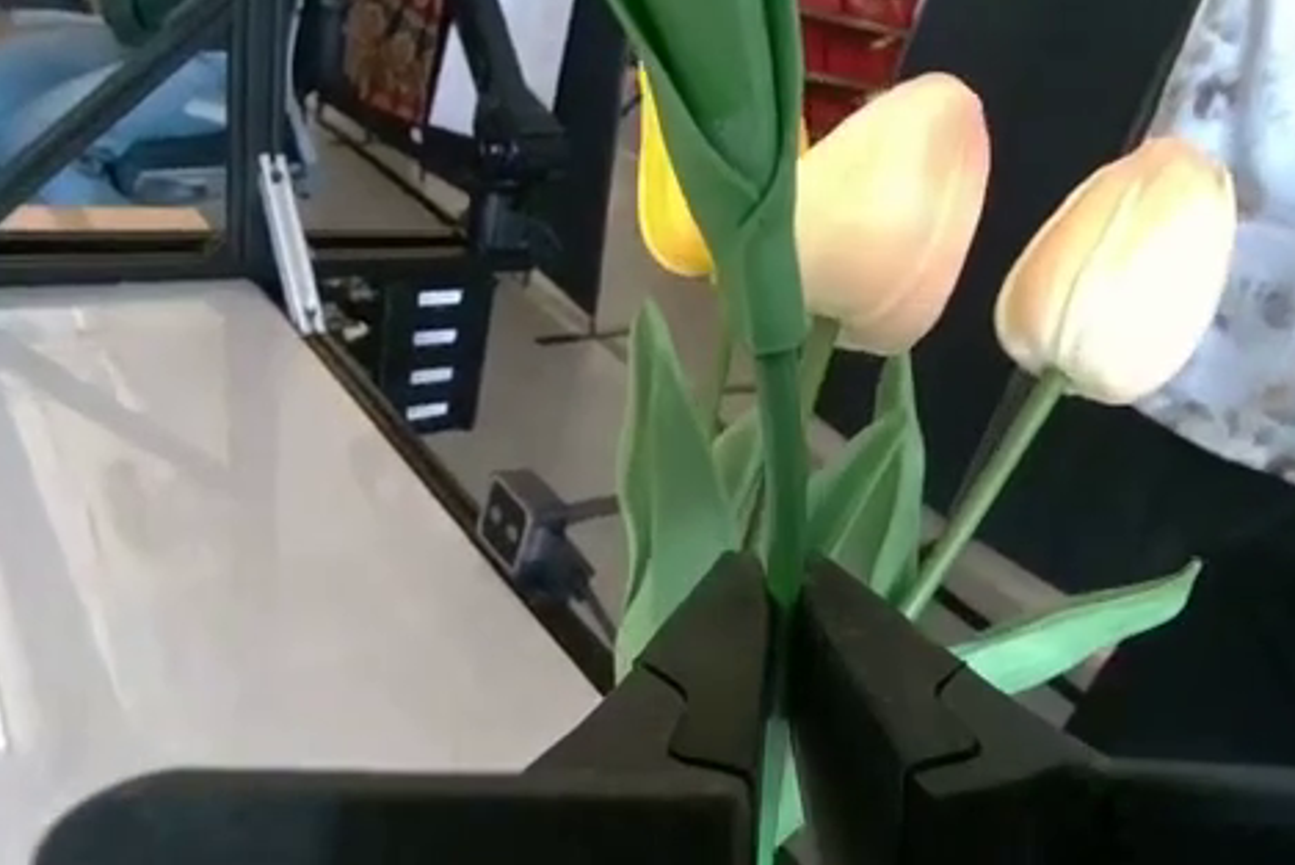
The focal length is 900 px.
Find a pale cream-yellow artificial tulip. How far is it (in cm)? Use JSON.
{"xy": [1111, 294], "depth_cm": 14.8}
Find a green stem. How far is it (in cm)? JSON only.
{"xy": [1050, 385], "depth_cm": 16.0}
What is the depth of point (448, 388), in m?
0.938
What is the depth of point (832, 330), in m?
0.136
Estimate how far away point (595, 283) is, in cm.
287.3
